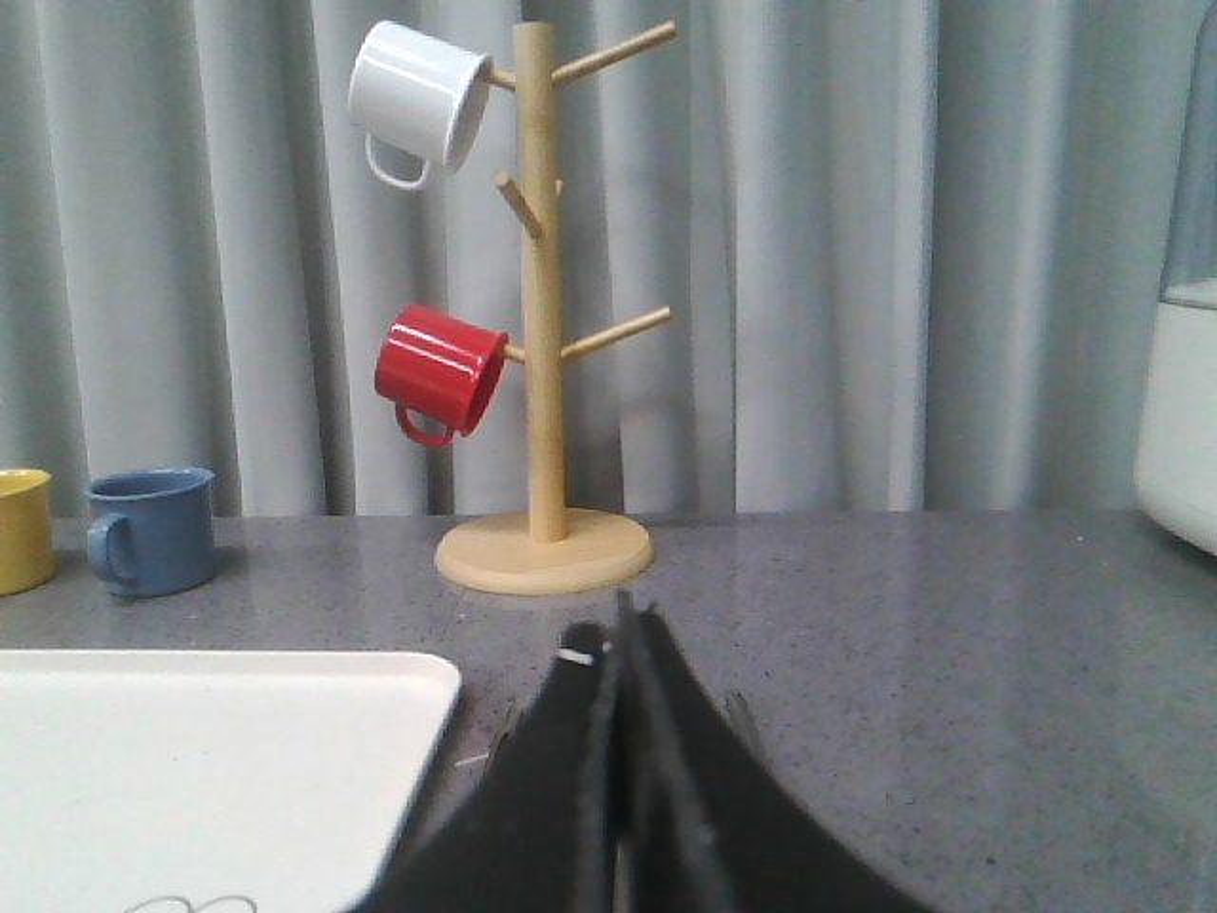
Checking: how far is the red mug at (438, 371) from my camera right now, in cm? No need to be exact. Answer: 59 centimeters
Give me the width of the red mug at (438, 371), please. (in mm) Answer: 78 millimeters
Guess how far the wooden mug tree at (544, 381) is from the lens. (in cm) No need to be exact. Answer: 61 centimeters
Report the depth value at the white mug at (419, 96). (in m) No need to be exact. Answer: 0.54 meters
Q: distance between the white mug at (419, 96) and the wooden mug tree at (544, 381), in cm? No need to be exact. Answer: 19 centimeters
